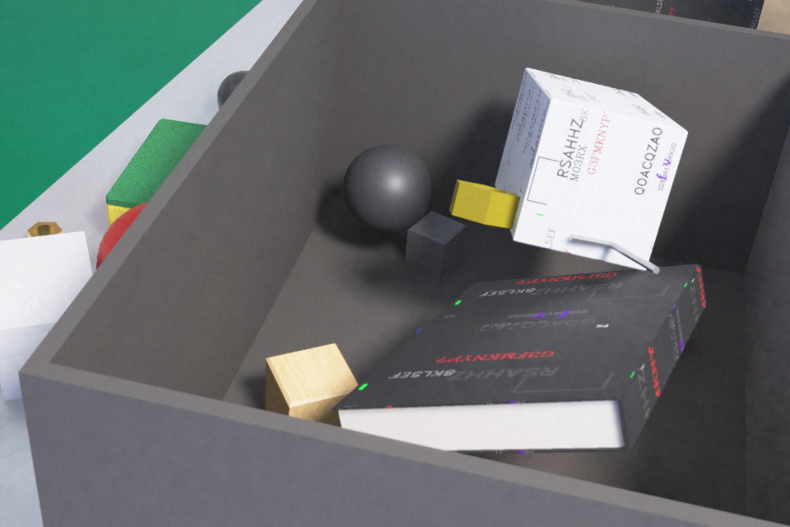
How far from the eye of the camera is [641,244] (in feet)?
1.92

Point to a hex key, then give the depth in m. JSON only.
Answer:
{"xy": [618, 249], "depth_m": 0.570}

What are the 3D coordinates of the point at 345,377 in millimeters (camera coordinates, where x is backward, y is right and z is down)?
(-605, -26, 59)

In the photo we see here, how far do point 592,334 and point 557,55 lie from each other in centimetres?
26.3

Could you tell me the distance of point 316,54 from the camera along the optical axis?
2.288 ft

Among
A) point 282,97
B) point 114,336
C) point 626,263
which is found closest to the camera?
point 114,336

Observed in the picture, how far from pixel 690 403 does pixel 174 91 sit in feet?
1.58

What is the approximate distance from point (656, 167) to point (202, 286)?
0.23 m

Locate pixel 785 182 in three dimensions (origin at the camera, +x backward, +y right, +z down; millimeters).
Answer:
(-681, 229, -47)

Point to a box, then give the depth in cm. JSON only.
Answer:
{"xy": [588, 166], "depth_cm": 57.5}

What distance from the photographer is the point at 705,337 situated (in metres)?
0.72

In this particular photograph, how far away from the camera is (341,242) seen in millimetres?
770

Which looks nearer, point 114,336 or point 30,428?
point 30,428

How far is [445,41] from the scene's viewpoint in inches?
28.64

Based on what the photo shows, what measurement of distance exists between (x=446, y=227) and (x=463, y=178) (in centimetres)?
5.2

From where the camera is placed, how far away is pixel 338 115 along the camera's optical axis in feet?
2.55

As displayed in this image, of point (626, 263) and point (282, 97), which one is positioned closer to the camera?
point (626, 263)

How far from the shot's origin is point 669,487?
0.61 metres

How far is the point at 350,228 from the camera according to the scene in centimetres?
78.4
